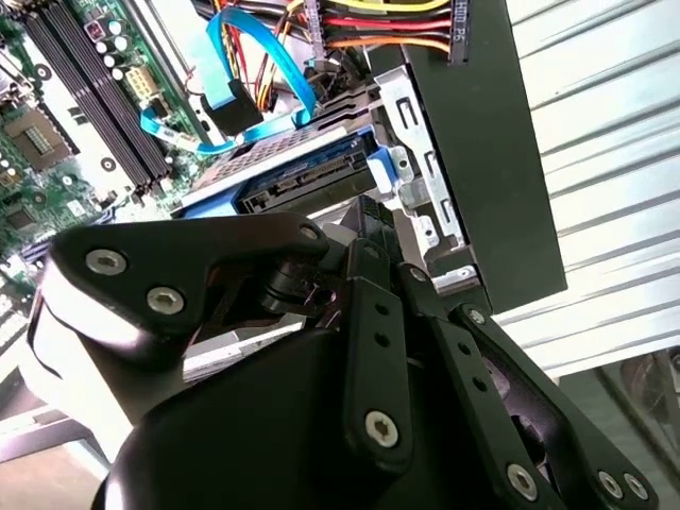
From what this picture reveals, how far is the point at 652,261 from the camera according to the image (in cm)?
38.2

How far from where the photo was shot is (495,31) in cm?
14.2

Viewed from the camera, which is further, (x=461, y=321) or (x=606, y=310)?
(x=606, y=310)

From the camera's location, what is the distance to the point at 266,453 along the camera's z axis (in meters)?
0.061

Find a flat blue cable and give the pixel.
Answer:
(288, 67)

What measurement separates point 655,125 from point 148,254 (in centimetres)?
38.5

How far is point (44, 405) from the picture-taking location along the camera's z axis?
10.15 inches

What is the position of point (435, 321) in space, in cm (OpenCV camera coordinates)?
(2.3, 1.7, 10.2)

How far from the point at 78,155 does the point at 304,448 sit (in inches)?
13.84

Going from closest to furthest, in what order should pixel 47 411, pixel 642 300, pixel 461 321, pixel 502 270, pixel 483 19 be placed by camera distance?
1. pixel 461 321
2. pixel 483 19
3. pixel 502 270
4. pixel 47 411
5. pixel 642 300

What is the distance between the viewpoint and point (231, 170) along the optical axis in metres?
0.214

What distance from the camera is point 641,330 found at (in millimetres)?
418

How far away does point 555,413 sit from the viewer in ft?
0.309

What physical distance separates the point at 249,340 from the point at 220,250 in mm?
141

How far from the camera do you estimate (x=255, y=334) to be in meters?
0.224

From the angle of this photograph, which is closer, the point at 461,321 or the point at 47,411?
the point at 461,321

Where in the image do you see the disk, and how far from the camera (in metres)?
(308, 179), 0.192 metres

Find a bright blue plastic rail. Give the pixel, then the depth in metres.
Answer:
[380,168], 0.178 metres

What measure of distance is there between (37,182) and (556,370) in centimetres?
52.5

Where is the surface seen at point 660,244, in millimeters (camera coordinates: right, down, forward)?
(289, -7, 373)
